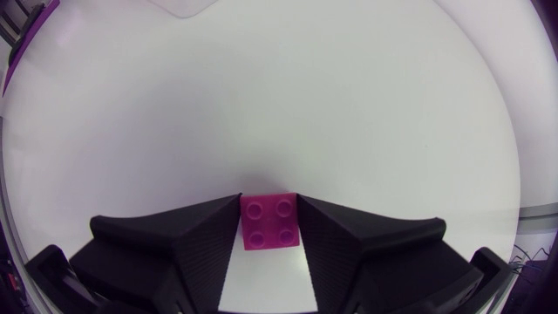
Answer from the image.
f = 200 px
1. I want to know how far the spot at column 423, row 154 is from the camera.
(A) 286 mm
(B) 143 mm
B
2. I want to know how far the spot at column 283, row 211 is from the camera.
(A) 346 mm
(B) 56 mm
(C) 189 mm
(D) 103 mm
D
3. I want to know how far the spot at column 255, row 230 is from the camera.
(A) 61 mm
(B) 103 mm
B
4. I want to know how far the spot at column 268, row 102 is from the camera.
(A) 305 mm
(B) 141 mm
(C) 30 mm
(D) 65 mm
B
